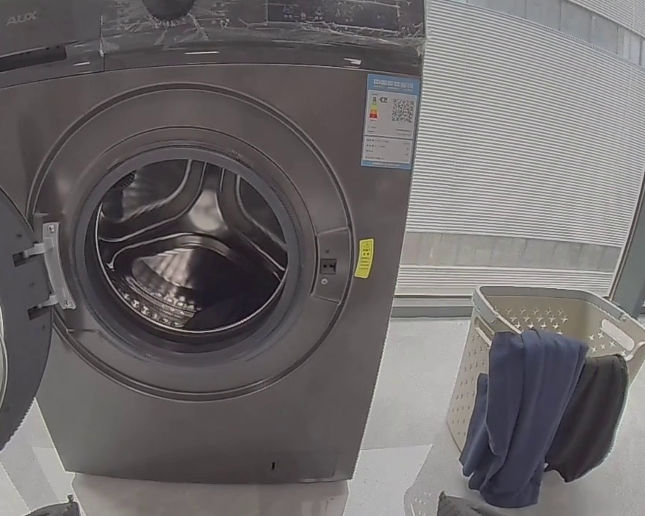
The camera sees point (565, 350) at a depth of 0.584 metres.
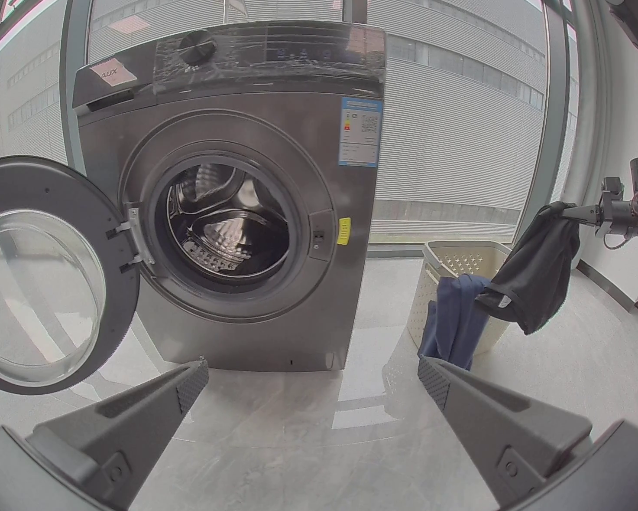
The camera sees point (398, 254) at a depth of 1.326 metres.
